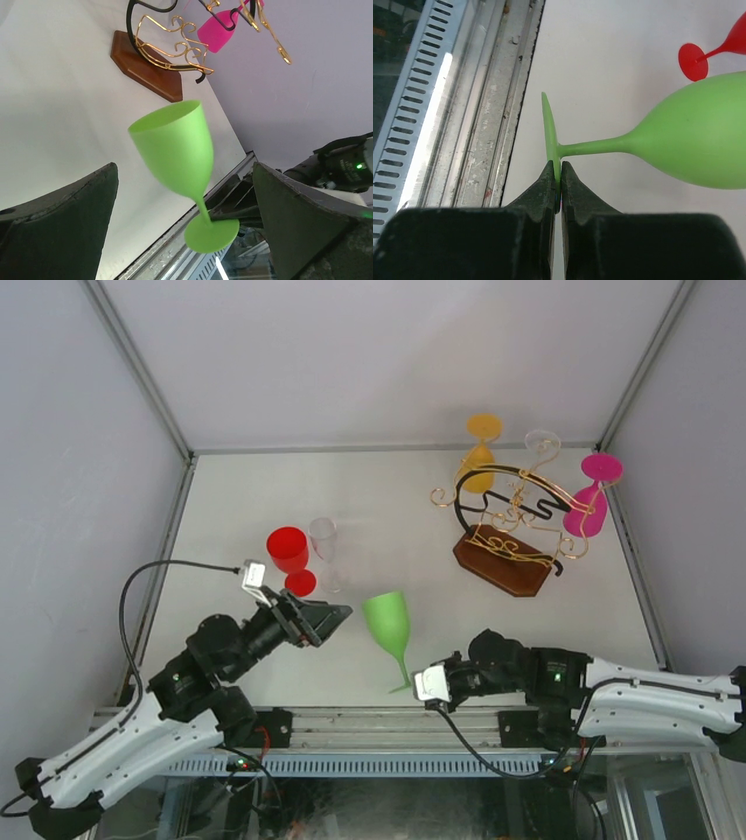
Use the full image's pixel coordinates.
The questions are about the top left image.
Along the gripper's pointing direction, the green light at (x=359, y=166) lies ahead of the fingertips by seven centimetres.
With the gripper as reference, the green light at (x=359, y=166) sits to the right.
